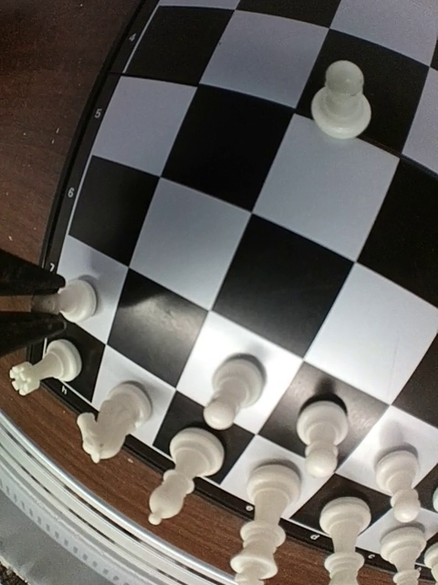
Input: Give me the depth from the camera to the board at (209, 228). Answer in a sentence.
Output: The depth at the board at (209, 228) is 8.8 cm.
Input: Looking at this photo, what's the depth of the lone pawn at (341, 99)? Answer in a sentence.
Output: The lone pawn at (341, 99) appears at a camera distance of 5.4 cm.
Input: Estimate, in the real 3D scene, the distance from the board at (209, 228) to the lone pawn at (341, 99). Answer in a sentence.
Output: A string stretched from the board at (209, 228) to the lone pawn at (341, 99) would measure 5.1 cm.
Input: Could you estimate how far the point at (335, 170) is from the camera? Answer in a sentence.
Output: In this image, the depth of the point at (335, 170) is roughly 7.3 cm.
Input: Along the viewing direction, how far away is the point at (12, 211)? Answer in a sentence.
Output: In this image, the depth of the point at (12, 211) is roughly 14.1 cm.
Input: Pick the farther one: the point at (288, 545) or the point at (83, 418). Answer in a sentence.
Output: Checking the point at (288, 545) against the point at (83, 418), the farther from the camera turns out to be the point at (288, 545).
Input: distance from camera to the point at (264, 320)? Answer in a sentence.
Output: The distance from the camera to the point at (264, 320) is 8.8 cm.
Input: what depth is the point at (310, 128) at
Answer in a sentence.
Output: The distance from the camera to the point at (310, 128) is 7.2 cm.
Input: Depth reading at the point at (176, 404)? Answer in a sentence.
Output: The camera is separated from the point at (176, 404) by 10.4 cm.
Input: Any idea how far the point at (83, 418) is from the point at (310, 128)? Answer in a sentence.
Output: The straight-line distance between the point at (83, 418) and the point at (310, 128) is 11.2 cm.
